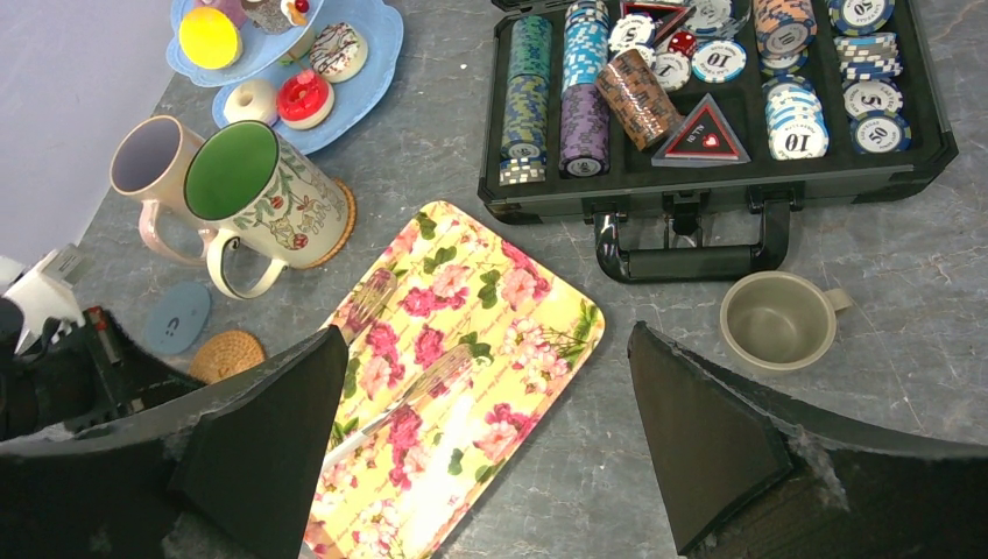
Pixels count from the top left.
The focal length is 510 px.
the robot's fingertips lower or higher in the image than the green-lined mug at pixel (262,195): lower
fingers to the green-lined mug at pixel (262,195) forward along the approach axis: 0.237 metres
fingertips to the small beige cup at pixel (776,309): 0.293 metres
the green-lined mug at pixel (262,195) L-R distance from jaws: left by 0.189 metres
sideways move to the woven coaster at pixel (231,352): left by 0.263 metres
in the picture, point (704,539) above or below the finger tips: below
